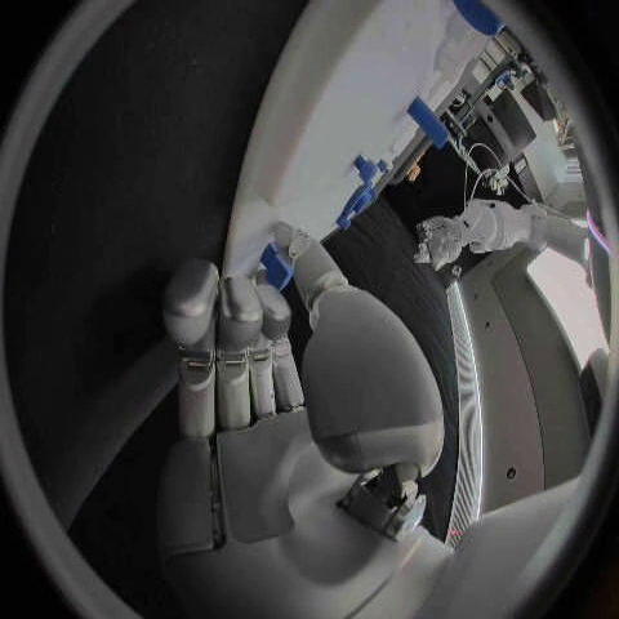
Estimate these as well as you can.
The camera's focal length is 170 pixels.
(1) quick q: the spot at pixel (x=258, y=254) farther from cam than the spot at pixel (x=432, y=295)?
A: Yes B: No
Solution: B
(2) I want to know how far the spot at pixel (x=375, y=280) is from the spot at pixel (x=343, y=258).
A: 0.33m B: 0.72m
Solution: A
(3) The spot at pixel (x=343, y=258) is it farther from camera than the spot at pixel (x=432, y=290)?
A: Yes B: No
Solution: B
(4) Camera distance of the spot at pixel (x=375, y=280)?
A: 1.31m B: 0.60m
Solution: A
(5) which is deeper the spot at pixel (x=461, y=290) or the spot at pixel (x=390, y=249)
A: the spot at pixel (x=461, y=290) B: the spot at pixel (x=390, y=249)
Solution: A
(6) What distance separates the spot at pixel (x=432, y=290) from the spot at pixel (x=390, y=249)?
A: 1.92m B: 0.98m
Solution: B
